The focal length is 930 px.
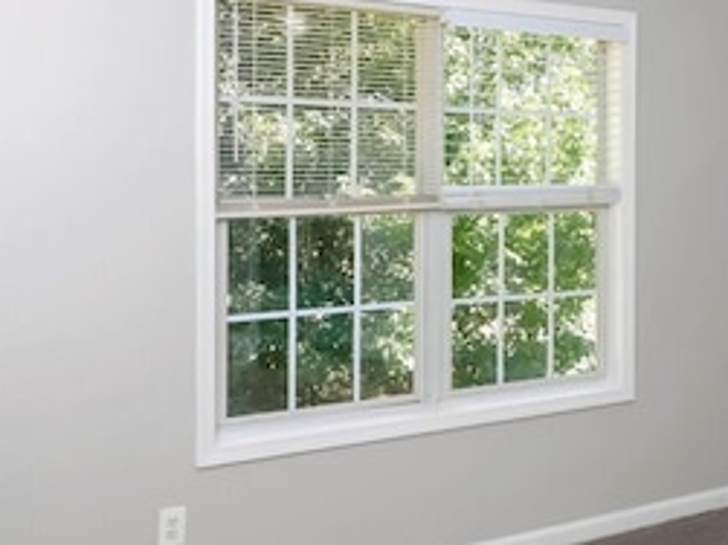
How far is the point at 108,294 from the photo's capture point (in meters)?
3.06

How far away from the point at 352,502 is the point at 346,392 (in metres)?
0.38

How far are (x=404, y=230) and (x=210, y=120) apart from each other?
833 millimetres

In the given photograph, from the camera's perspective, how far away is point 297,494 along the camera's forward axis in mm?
3323

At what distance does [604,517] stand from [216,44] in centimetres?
235

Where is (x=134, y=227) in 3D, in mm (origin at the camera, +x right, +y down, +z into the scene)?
(-671, -147, 3064)

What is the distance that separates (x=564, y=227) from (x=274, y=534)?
5.24 feet

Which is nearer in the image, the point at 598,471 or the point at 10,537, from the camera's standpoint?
the point at 10,537

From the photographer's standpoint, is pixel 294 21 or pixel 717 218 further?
pixel 717 218

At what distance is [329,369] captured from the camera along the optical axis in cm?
348

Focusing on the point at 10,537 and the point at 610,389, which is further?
the point at 610,389

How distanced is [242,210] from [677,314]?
73.7 inches

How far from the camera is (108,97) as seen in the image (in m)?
3.00

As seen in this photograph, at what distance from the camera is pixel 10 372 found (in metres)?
2.98

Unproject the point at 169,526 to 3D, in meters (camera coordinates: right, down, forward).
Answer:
(-0.57, 0.78, 3.19)

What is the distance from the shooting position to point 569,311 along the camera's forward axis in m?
3.85

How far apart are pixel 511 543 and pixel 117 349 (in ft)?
5.32

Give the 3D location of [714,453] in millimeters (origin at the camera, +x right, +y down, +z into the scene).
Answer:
(1542, 804, 3958)

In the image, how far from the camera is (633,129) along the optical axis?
3665mm

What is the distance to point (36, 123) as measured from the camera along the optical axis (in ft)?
9.65

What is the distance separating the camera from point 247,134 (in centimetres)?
322
